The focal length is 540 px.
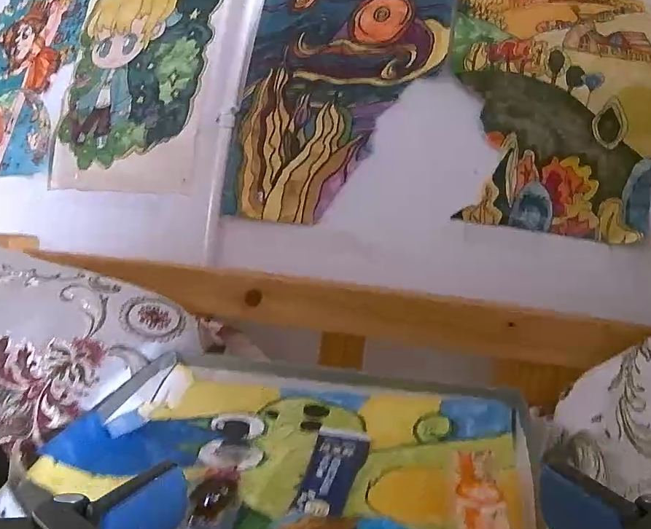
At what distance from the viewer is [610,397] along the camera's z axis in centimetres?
39.9

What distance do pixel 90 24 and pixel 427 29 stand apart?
533mm

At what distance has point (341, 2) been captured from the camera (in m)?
0.664

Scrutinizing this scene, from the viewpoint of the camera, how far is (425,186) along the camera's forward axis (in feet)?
2.091

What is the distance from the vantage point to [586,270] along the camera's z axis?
0.587 meters

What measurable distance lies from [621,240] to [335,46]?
0.425 metres

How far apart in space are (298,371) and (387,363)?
0.366ft

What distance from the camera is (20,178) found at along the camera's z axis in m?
0.799

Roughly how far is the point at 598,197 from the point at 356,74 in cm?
32.9

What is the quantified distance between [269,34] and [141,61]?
0.200 meters

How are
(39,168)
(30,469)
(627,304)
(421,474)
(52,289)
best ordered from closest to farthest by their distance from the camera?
(30,469) → (421,474) → (52,289) → (627,304) → (39,168)

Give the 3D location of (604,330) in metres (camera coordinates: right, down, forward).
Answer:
(0.291, 0.063, 0.515)

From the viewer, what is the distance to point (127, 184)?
0.739 m

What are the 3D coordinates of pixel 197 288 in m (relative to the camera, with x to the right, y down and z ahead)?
(-0.151, 0.026, 0.633)

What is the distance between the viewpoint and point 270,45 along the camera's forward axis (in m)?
0.686

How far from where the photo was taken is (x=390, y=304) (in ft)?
1.894

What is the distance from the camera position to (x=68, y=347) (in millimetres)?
472

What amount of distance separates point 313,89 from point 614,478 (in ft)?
1.812

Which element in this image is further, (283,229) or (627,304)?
(283,229)

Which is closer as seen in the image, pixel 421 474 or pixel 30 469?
pixel 30 469

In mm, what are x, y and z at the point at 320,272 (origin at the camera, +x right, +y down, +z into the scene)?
(-6, 9, 669)

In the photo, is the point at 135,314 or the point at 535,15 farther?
the point at 535,15

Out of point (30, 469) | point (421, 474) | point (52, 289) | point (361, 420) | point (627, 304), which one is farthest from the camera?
point (627, 304)
